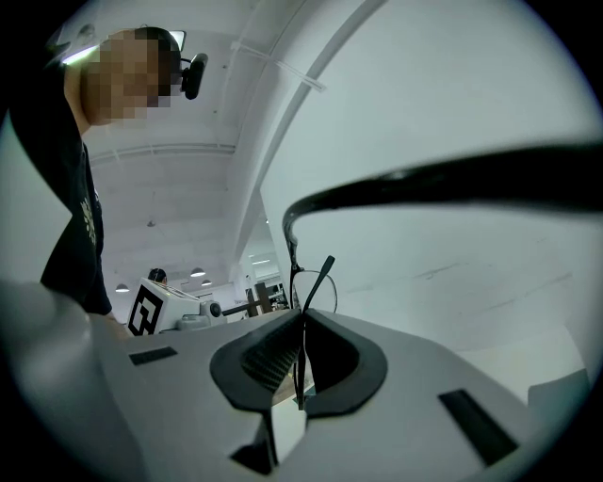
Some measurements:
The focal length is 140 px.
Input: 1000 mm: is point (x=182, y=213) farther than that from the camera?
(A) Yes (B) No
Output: (A)
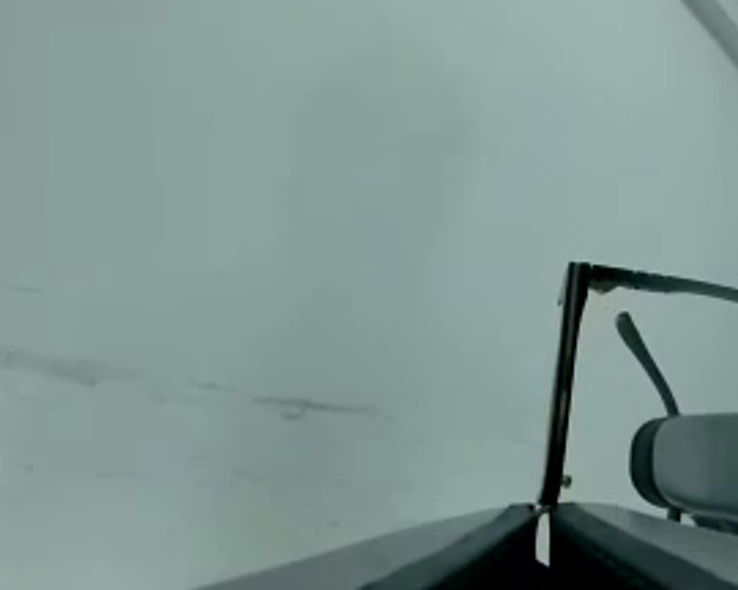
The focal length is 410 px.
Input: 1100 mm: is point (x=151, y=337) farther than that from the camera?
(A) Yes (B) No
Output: (B)
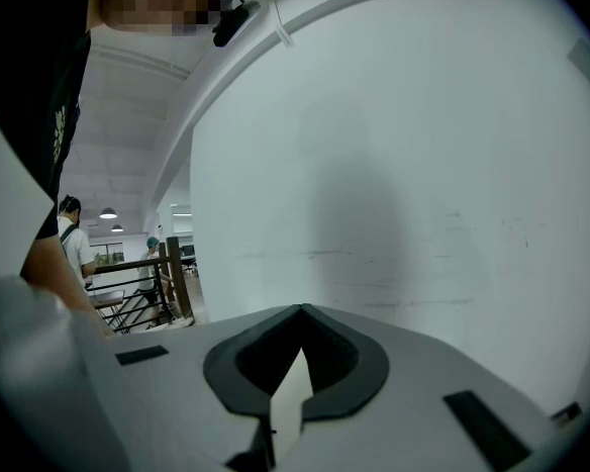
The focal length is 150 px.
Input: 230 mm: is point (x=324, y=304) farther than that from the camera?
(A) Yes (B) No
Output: (A)
